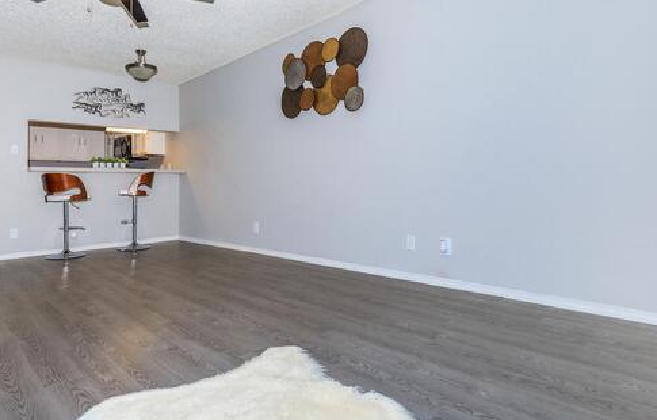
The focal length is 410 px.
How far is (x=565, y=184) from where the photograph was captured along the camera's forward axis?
2.71 metres

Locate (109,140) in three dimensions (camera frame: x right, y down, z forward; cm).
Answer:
(-377, -120, 671)

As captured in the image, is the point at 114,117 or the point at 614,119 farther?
the point at 114,117

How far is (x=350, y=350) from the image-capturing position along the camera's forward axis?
205 centimetres

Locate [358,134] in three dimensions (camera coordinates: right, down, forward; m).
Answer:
(0.28, -0.72, 3.87)

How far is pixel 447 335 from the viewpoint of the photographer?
89.2 inches

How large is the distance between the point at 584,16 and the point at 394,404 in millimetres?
2600

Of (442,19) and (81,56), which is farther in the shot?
(81,56)

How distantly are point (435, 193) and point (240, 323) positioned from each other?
1.85 m

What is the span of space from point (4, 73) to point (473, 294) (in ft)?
18.6

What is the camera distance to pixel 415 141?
11.3 feet

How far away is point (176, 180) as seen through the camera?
6.39 meters

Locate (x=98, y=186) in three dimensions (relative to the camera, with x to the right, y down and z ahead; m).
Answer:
(-3.25, -0.34, 5.52)

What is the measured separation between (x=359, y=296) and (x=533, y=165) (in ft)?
4.97

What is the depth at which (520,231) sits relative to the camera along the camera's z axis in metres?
2.90

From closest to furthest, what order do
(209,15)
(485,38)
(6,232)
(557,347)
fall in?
(557,347) → (485,38) → (209,15) → (6,232)

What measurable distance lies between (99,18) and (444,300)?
13.3ft

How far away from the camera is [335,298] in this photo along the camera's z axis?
2.99 meters

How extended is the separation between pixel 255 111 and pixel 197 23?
124cm

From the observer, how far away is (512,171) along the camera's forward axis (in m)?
2.93

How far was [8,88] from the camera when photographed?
4674 millimetres

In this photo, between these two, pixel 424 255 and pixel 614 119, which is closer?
pixel 614 119

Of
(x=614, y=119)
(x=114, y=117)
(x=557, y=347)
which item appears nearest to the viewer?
(x=557, y=347)
